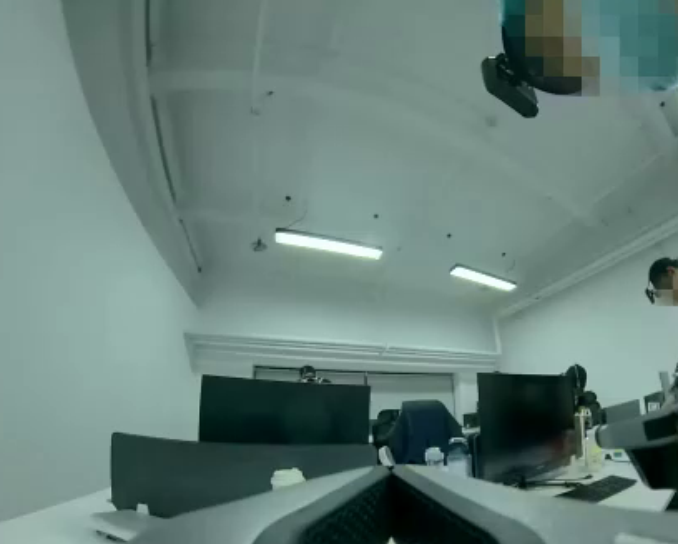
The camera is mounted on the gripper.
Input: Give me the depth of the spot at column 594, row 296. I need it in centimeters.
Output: It's roughly 248.1 centimeters from the lens.
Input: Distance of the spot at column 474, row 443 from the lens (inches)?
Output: Estimated at 23.5 inches.
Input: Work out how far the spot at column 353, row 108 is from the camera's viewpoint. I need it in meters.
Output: Roughly 2.198 meters from the viewpoint.
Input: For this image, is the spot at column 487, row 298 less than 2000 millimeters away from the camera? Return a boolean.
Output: False
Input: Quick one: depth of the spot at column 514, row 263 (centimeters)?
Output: Depth: 347.2 centimeters.
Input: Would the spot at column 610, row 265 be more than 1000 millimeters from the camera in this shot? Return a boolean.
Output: True
